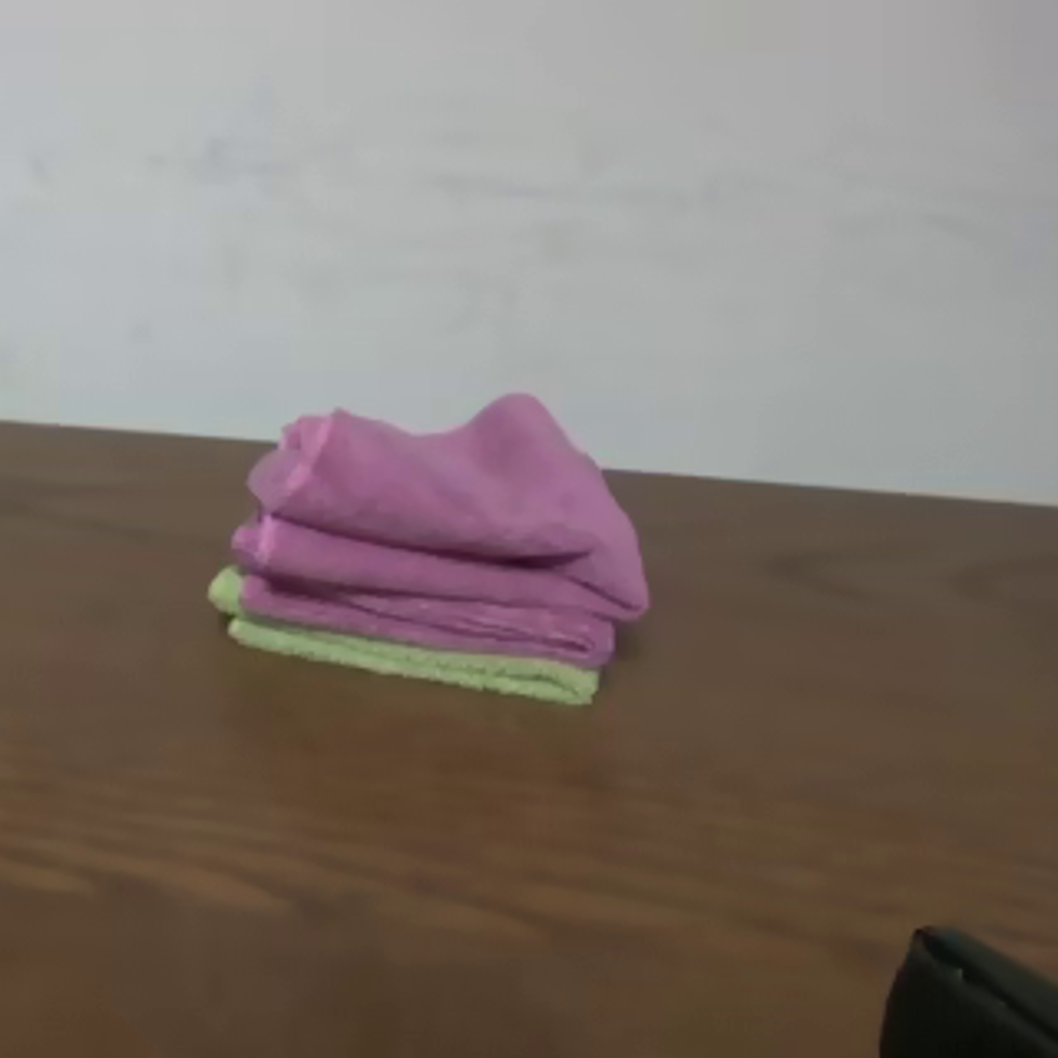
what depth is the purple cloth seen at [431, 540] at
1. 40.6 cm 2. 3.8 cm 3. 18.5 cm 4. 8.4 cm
1
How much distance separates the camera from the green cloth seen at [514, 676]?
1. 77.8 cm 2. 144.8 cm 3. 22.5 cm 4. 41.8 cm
4
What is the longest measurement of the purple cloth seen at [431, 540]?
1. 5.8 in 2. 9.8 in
1
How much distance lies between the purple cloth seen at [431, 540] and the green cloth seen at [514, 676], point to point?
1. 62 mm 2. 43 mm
1
